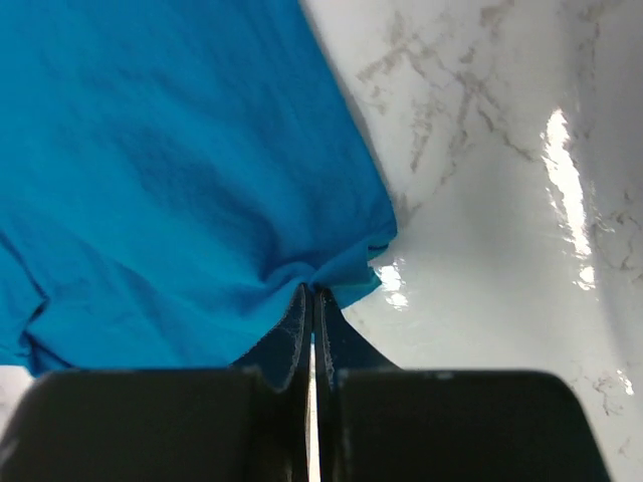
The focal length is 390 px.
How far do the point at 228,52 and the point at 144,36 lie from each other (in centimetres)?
3.9

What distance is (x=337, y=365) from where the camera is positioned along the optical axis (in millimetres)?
78

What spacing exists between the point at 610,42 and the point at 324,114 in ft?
0.29

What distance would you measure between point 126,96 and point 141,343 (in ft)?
0.52

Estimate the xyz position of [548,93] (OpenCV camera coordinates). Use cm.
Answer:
(7.1, -4.6, 12.1)

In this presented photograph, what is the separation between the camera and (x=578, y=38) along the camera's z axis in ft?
0.37

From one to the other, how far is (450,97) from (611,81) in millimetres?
45

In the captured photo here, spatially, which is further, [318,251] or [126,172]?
[126,172]

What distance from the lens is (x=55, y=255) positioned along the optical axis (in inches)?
10.05

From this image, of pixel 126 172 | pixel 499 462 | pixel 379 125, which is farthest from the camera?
pixel 126 172

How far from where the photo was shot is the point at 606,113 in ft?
0.39

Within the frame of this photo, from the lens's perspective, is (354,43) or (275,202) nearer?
(354,43)

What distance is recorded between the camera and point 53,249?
254 mm

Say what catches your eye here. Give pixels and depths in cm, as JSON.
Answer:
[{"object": "blue cloth", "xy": [171, 171], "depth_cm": 18.1}]

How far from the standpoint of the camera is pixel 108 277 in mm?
242

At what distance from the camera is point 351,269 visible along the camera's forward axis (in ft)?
0.51

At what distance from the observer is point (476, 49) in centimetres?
12.4

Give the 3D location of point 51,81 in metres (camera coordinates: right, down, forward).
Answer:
(-0.128, -0.076, 0.185)
